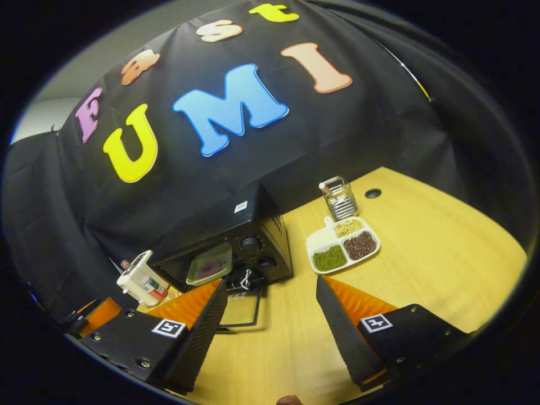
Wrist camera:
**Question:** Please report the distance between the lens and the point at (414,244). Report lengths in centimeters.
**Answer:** 25.5 cm

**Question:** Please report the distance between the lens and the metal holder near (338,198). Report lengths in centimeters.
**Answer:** 44.8 cm

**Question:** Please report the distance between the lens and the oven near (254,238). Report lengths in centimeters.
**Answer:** 31.5 cm

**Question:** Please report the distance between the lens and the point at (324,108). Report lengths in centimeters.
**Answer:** 50.2 cm

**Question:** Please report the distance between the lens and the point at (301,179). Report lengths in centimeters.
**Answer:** 59.9 cm

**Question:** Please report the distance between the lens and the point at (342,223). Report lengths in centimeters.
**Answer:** 42.6 cm

